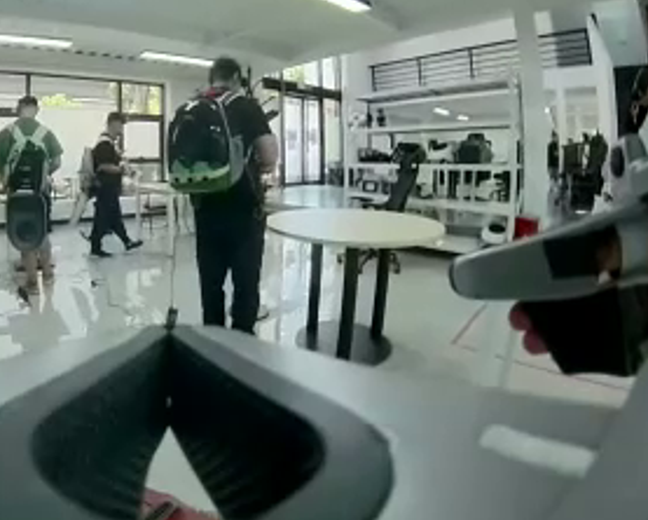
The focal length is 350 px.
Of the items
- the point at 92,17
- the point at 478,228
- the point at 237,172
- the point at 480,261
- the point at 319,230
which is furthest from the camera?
the point at 478,228

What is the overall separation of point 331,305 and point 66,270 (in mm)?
2389

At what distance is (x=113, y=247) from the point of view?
12.297 ft

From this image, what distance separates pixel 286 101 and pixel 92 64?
300.9 cm

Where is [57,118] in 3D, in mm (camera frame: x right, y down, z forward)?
(-3677, -1922, 3741)

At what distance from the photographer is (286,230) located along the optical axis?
1.767 meters

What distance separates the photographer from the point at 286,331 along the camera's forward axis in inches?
92.52

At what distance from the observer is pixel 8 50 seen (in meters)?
2.899

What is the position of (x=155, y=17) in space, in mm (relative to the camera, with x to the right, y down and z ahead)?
(-1770, -2807, 3148)

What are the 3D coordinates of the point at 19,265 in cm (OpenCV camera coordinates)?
(-283.6, 22.5, 261.7)

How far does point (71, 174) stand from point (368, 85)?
4929 mm

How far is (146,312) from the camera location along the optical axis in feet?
7.549

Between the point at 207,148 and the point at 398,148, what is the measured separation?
10.296ft

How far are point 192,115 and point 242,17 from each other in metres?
3.077

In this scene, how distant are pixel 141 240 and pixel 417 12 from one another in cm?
454.0

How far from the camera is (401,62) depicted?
5426mm

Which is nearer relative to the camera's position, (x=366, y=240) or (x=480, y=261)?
(x=480, y=261)

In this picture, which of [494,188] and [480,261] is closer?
[480,261]

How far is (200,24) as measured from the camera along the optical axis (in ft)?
11.680

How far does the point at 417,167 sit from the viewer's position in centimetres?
355.5

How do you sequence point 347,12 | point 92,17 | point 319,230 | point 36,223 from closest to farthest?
point 319,230 → point 36,223 → point 92,17 → point 347,12

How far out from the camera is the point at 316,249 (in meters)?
2.220

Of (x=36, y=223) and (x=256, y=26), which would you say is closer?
(x=36, y=223)
